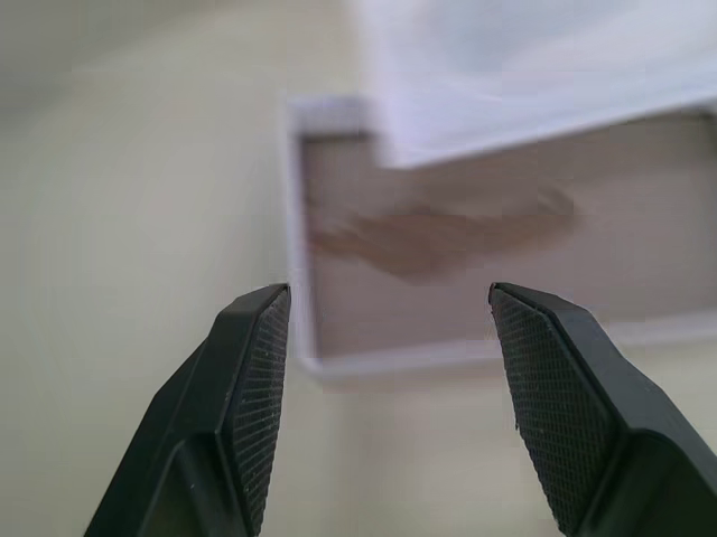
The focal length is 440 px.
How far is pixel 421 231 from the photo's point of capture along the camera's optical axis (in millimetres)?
167

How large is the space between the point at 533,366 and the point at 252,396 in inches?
1.93

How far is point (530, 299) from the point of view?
82 mm

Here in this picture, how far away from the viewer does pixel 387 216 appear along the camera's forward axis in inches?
6.65

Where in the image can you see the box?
(447, 281)

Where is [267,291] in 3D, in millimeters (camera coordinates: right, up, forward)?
(-18, -5, 92)

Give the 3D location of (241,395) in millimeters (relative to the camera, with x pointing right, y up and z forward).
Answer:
(-16, -18, 64)

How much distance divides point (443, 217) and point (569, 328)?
10.3cm

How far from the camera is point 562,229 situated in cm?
16.9

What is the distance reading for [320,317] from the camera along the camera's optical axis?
15.3 cm

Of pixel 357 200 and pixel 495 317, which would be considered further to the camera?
pixel 357 200

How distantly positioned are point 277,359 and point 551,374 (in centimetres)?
4.9

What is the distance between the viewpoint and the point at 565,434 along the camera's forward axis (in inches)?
2.68

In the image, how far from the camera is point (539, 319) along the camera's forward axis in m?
0.076

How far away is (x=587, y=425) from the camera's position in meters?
0.062

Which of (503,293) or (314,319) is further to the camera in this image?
(314,319)

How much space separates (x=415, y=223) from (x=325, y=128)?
0.055 meters
